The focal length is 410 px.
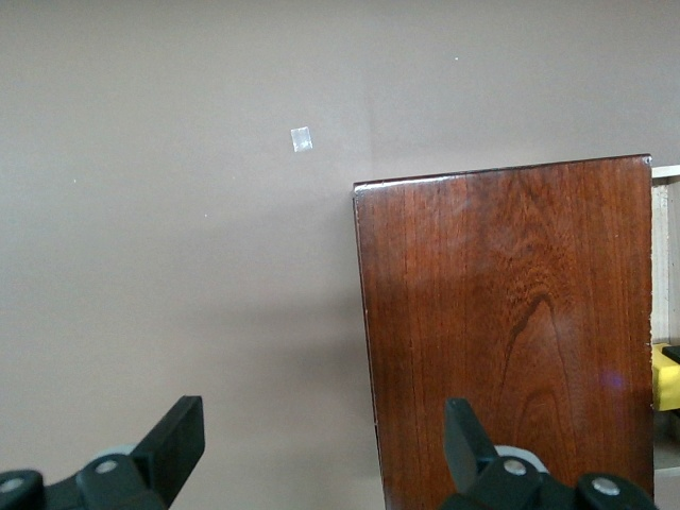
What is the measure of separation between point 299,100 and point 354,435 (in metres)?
0.48

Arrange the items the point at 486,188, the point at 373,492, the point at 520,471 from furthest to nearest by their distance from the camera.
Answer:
1. the point at 373,492
2. the point at 486,188
3. the point at 520,471

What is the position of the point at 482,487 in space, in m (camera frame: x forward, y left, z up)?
(0.099, -0.034, -0.055)

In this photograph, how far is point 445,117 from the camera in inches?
21.61

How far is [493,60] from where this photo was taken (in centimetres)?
54.0

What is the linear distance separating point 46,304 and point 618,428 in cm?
71.5

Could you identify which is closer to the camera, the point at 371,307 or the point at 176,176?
the point at 371,307

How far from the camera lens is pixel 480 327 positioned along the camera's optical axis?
0.37m

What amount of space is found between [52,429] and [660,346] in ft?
2.67

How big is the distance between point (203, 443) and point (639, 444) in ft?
1.35

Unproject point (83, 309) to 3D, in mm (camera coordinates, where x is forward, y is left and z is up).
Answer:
(581, 370, -71)

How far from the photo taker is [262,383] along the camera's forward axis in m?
0.59

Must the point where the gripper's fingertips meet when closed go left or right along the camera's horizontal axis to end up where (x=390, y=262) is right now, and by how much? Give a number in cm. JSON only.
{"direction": "right", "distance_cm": 5.1}

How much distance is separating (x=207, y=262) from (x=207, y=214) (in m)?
0.07

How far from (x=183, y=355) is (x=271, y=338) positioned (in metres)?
0.13

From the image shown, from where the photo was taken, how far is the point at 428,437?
380mm

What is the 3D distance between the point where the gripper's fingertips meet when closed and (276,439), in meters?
0.49

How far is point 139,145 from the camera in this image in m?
0.55

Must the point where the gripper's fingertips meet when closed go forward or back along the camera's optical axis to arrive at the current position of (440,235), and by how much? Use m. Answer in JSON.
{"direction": "forward", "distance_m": 0.193}

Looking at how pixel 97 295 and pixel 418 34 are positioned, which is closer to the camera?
pixel 418 34

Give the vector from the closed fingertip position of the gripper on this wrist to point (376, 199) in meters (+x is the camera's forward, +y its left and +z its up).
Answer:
(0.189, -0.039, 0.114)

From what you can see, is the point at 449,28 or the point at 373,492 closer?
the point at 449,28

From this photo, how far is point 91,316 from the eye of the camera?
582mm

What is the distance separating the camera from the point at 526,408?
378mm

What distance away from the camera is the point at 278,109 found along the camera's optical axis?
0.55 metres

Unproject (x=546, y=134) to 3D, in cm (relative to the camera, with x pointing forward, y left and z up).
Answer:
(55.1, -27.4, 16.9)

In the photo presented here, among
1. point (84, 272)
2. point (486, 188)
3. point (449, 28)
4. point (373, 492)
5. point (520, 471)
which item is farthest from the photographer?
point (373, 492)
